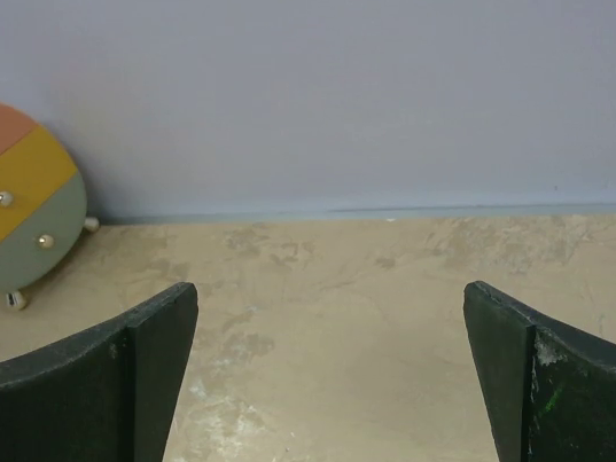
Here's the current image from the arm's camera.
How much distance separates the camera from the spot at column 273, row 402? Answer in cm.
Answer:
42.2 cm
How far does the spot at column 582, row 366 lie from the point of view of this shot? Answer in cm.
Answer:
7.6 cm
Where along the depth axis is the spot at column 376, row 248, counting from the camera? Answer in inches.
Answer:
20.5 in
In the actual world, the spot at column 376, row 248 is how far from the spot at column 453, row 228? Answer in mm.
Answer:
90 mm
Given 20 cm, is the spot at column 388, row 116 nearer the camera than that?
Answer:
no
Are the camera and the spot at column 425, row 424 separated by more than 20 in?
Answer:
no
